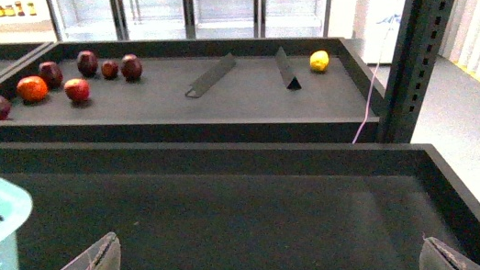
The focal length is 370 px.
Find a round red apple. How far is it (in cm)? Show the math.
Location: (77, 89)
Opposite edges: (65, 90), (89, 90)
Size in the image = 89 - 65 = 24 px
True size ≈ 7.3 cm
Distance = focal length × true size / size in the image = 370 × 7.3 / 24 = 112.5 cm
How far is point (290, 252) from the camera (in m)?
0.645
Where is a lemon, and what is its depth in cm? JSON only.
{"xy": [319, 59], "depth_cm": 136.4}
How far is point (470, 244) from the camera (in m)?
0.623
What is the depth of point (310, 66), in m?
1.444
